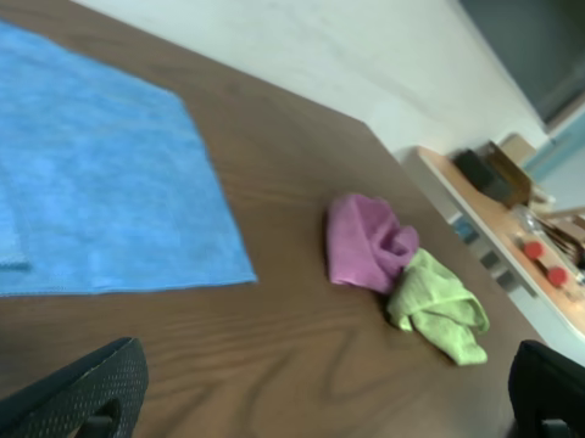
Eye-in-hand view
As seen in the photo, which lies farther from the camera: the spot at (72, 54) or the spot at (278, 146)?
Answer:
spot at (278, 146)
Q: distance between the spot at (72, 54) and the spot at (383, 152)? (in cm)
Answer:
74.8
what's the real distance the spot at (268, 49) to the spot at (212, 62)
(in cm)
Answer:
13.1
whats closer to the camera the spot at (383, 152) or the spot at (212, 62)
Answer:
spot at (212, 62)
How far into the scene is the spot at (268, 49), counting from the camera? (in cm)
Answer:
77.3
